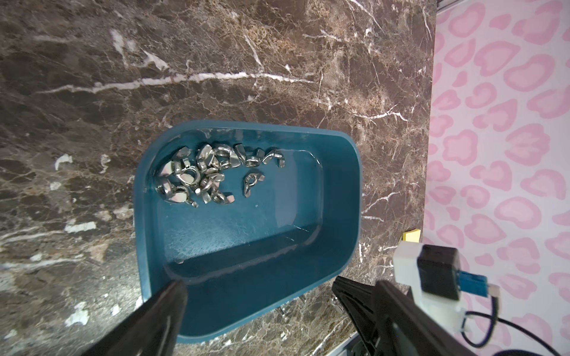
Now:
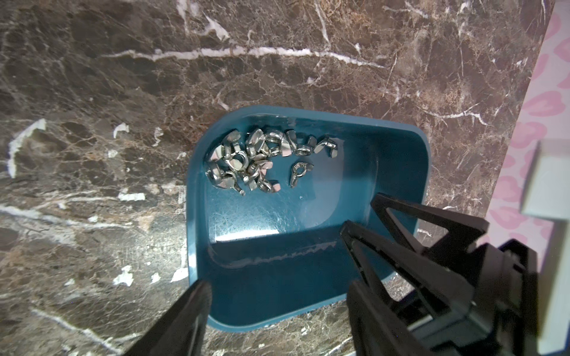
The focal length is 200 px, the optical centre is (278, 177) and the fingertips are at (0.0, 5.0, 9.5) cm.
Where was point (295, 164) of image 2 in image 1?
[247, 175]
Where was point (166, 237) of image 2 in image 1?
[124, 263]
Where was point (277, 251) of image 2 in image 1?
[241, 259]
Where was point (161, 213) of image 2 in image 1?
[115, 239]
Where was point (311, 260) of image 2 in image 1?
[274, 264]
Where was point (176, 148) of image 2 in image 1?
[126, 172]
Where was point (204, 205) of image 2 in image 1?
[157, 223]
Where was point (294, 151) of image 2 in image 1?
[243, 162]
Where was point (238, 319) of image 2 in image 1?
[200, 329]
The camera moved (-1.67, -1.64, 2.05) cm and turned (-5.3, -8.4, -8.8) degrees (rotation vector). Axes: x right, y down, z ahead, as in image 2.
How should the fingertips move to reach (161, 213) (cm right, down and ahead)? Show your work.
In image 1: (115, 239)
Lens distortion: small, but non-square pixels can throw off triangulation
Depth by eye ≈ 17.7 cm
Right of the camera ≈ -10.4 cm
Down from the camera ≈ 2.9 cm
From the fingertips = (right, down, depth) - fingertips = (-10.4, 2.9, 17.7) - (0.0, 5.0, 9.5) = (-10.4, -2.1, 8.2) cm
Would the fingertips close on that exact spot? no
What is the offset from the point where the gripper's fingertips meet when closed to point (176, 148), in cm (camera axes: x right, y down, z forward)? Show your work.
In image 1: (126, 172)
Lens distortion: small, but non-square pixels can throw off triangulation
Depth by eye ≈ 17.1 cm
Right of the camera ≈ -8.7 cm
Down from the camera ≈ -2.3 cm
From the fingertips = (right, down, depth) - fingertips = (-8.7, -2.3, 17.1) - (0.0, 5.0, 9.5) = (-8.7, -7.3, 7.6) cm
Would the fingertips close on that exact spot? no
